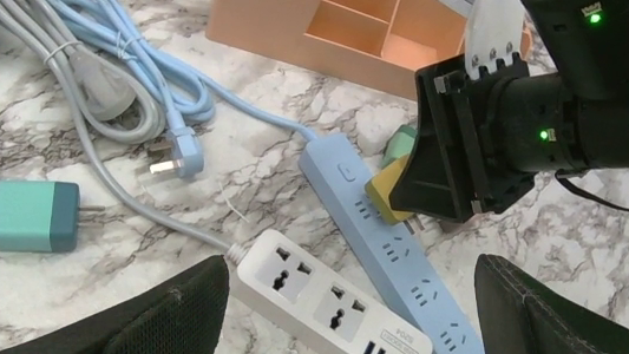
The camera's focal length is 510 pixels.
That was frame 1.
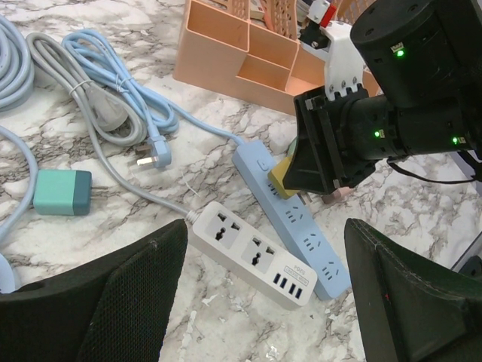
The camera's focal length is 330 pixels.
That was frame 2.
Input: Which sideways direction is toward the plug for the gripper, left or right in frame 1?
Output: left
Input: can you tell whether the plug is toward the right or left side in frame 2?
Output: left
